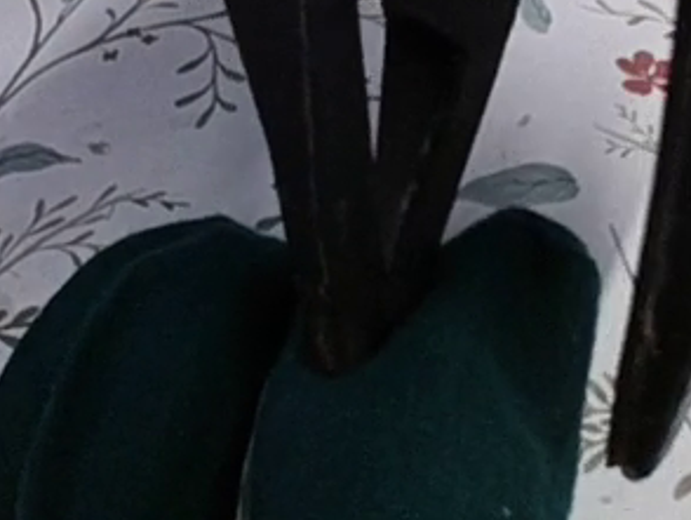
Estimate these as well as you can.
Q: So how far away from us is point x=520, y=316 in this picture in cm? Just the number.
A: 10.5
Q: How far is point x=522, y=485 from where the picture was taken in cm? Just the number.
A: 8.8
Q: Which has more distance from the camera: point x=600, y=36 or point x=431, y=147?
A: point x=600, y=36
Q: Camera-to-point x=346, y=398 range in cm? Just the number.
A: 9.7
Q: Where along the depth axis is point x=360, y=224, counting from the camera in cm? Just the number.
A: 10.9
